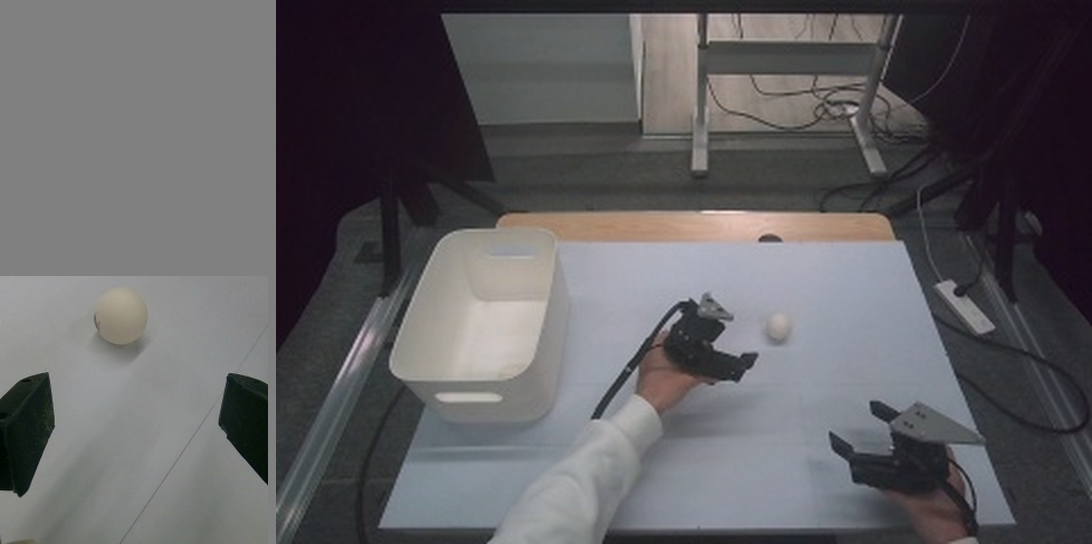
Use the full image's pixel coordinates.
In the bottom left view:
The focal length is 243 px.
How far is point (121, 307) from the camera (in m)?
0.16
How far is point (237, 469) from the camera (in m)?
0.16
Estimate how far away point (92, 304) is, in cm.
21.2
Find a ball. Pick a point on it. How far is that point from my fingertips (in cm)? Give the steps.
Where the fingertips would meet: at (132, 399), depth ≈ 10.8 cm
Ball: at (120, 314), depth ≈ 16.3 cm
Ahead = object depth - fingertip depth = 16.3 - 10.8 = 5.5 cm
Right of the fingertips ≈ -0.6 cm
Down from the fingertips ≈ -6.0 cm
Straight-line distance = sqrt(ahead^2 + right^2 + down^2) = sqrt(5.5^2 + (-0.6)^2 + (-6.0)^2) = 8.2 cm
